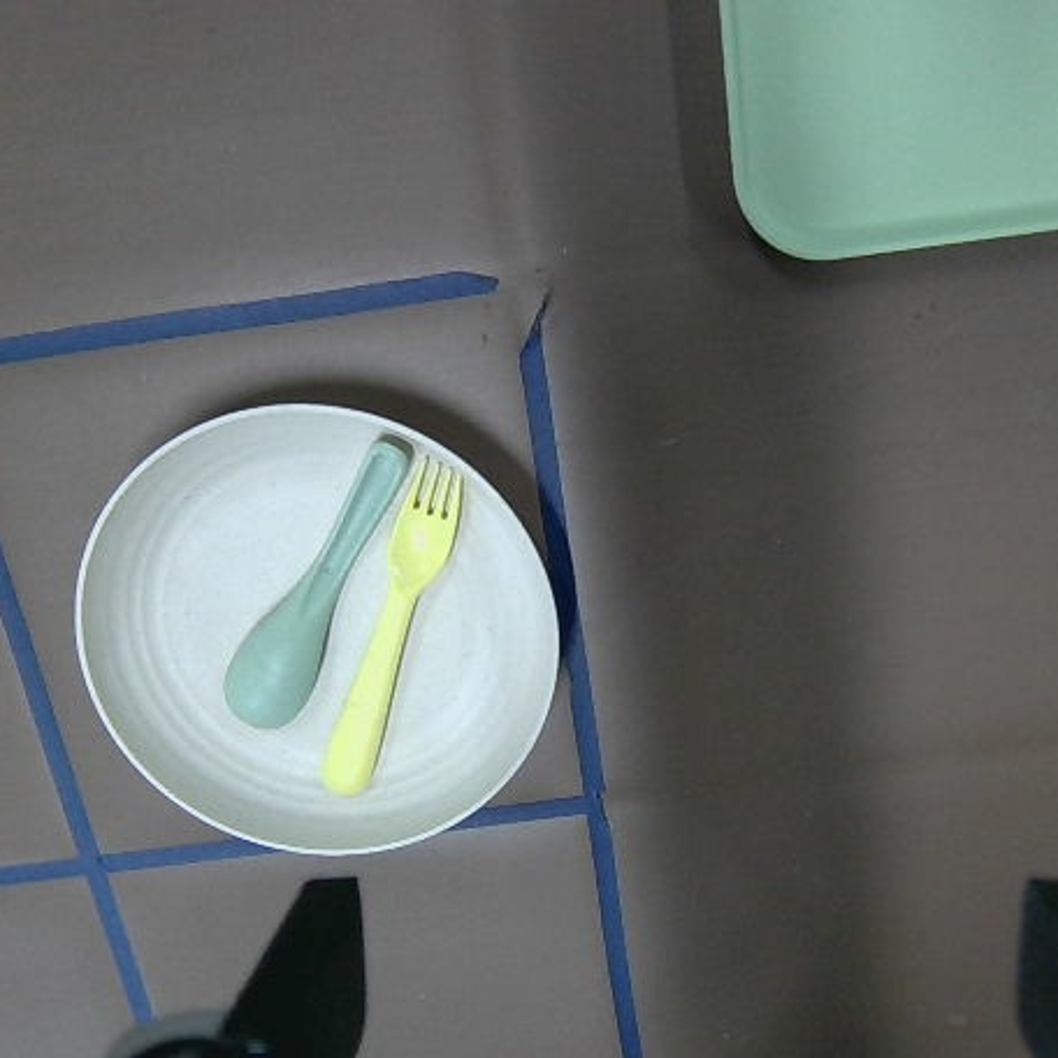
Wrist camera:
Please work out how wide the off-white plate is. -> It's about 8.2 in across.
How far is the pale-yellow fork near [393, 625] located from the off-white plate near [179, 602]? -> The distance is about 3.7 in.
How far back from the lens is the grey-green spoon? -> It's 18.3 in away.
